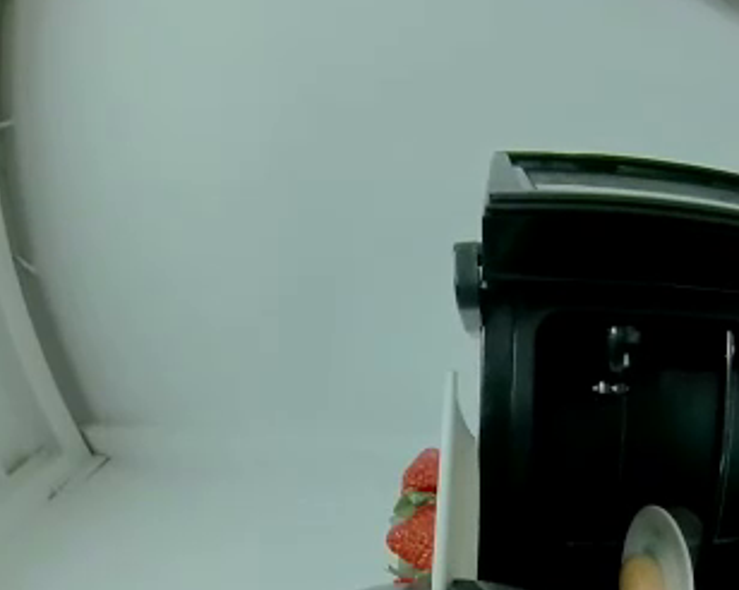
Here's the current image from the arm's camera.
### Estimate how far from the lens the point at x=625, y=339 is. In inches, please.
8.4

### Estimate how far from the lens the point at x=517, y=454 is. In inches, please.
7.5

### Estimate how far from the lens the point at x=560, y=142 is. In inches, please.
26.7

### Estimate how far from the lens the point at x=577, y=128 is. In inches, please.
26.1

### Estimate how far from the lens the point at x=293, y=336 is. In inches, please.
38.0

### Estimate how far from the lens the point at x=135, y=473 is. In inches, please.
49.1

